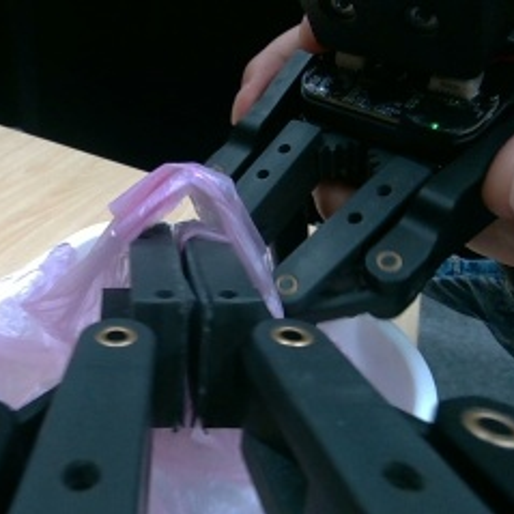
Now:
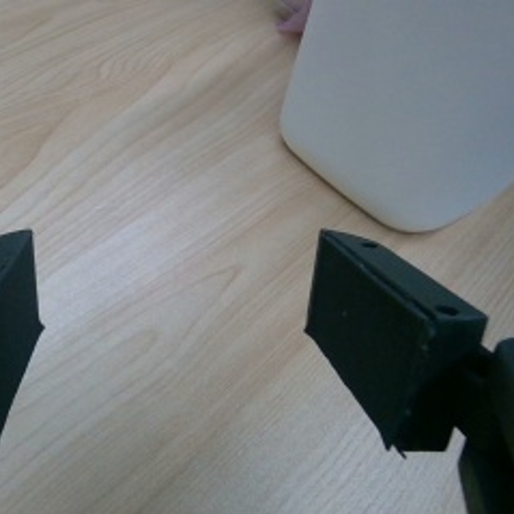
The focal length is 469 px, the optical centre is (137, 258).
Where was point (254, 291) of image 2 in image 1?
out of view
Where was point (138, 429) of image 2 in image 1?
out of view
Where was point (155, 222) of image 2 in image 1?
out of view
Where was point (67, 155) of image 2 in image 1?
out of view
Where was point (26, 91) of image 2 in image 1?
out of view
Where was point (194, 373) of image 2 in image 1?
out of view
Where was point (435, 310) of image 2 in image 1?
on the gripper
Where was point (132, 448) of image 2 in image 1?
out of view
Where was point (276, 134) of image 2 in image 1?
out of view
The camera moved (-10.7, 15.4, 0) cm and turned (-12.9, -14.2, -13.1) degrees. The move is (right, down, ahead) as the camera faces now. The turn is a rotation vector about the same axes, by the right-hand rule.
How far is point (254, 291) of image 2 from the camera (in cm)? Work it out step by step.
Same point in image 1: out of view, so can't triangulate
Depth by eye: about 19.8 cm
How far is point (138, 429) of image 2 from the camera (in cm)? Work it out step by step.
Same point in image 1: out of view, so can't triangulate
Depth by eye: about 16.2 cm
